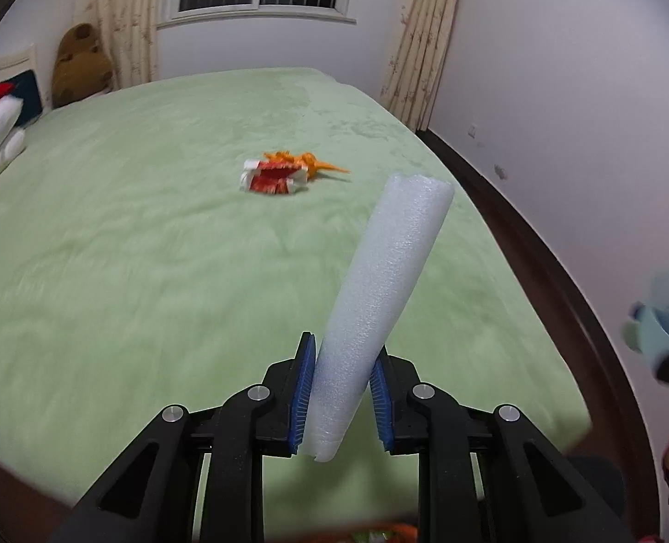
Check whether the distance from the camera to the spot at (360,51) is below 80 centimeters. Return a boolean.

false

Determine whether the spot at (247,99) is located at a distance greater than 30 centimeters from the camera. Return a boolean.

true

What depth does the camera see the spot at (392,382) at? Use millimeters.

Close to 80 millimeters.

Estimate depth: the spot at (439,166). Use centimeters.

Maybe 48.5 centimeters.

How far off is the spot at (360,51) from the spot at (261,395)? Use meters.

Around 2.405 meters.

